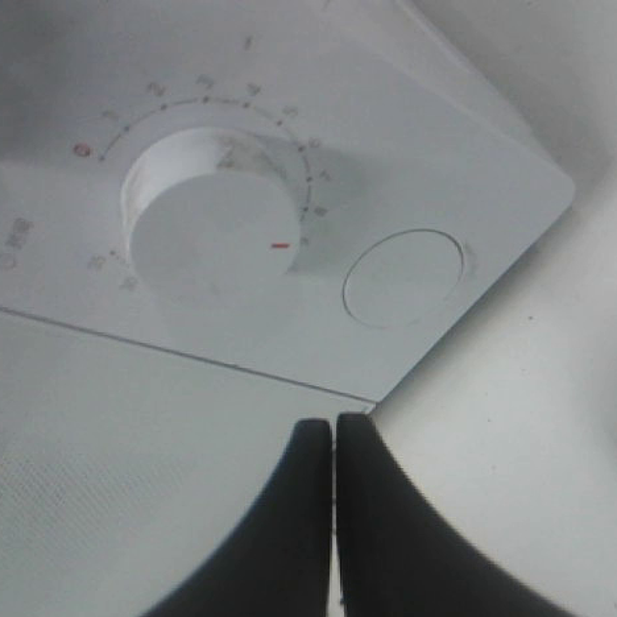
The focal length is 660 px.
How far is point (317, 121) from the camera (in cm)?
14.4
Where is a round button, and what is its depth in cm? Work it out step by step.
Pixel: (406, 277)
Edge pixels: (361, 321), (446, 236)
Size in pixels = sqrt((446 - 361)^2 + (321 - 236)^2) = 120 px
Real size ≈ 3.4 cm
Distance from the camera = focal length * real size / size in pixels = 660 * 3.4 / 120 = 18.7 cm
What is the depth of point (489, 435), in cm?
20.5
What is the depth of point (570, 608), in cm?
16.9
